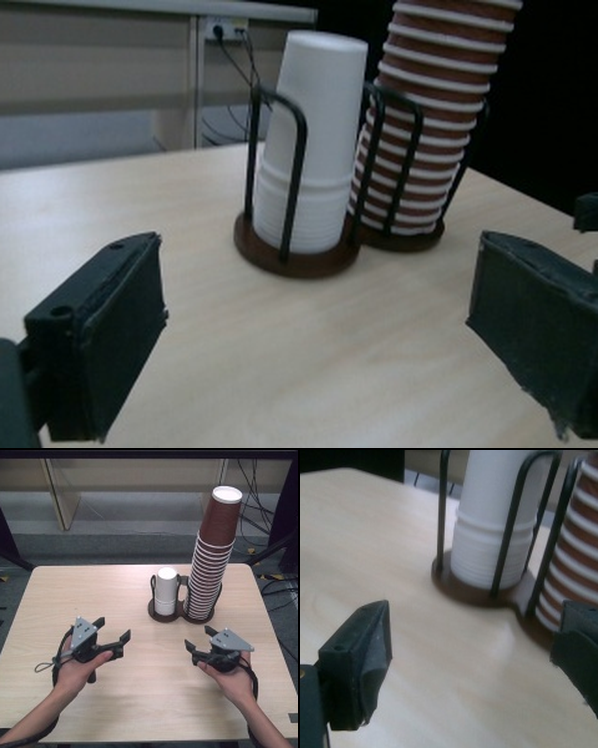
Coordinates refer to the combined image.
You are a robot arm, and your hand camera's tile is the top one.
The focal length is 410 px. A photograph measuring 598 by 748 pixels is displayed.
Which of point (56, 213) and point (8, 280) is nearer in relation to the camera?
point (8, 280)

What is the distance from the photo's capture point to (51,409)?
6.4cm

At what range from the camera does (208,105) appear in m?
1.614

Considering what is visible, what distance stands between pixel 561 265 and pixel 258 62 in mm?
1690

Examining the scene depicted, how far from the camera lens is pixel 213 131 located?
202.5 cm

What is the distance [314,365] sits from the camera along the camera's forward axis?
0.794ft

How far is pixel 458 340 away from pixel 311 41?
219 millimetres

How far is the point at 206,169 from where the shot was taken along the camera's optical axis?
454 mm

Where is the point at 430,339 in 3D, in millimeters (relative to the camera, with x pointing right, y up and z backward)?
(88, -77, -275)

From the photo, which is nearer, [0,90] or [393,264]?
[393,264]

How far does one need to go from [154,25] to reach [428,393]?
147.0cm

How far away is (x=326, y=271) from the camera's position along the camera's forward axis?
1.009 ft

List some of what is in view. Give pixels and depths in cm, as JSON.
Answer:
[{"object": "white cups", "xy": [314, 141], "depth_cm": 27.6}]

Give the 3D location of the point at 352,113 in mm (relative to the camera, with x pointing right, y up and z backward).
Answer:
(36, 77, -281)

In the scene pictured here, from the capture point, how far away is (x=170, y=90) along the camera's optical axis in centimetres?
149.9

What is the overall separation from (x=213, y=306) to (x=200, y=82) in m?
1.448

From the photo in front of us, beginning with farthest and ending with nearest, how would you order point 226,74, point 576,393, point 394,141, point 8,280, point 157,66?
1. point 226,74
2. point 157,66
3. point 394,141
4. point 8,280
5. point 576,393

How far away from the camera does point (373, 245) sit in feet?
1.172
